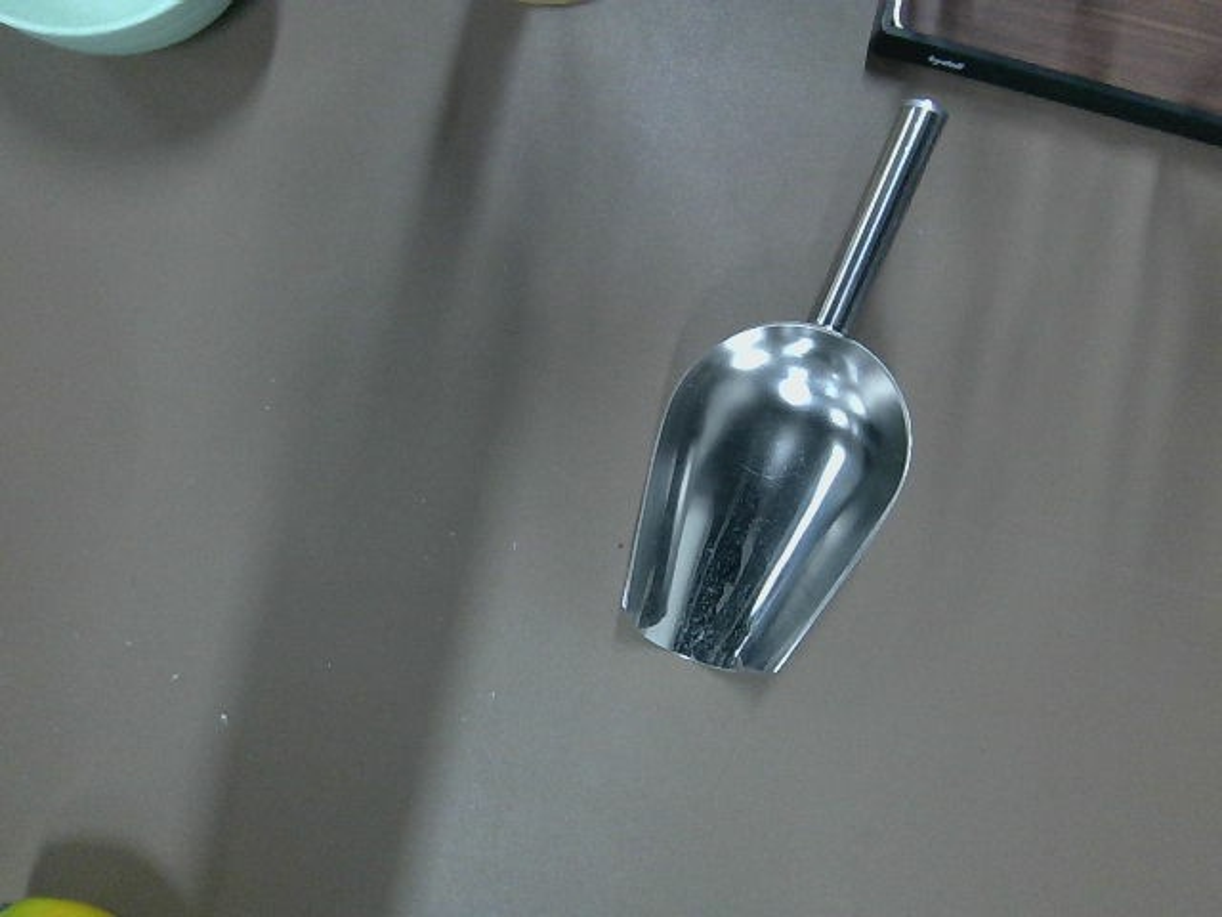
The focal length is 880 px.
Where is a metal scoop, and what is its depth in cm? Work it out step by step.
Location: (778, 469)
Edges: (727, 338), (910, 430)
Apparent size = √((910 − 727)² + (430 − 338)²) = 205 px
Actual size ≈ 7.9 cm
Distance = focal length × actual size ÷ apparent size = 880 × 7.9 ÷ 205 = 33.9 cm
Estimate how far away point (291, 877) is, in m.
0.371
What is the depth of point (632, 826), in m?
0.377
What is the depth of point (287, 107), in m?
0.385
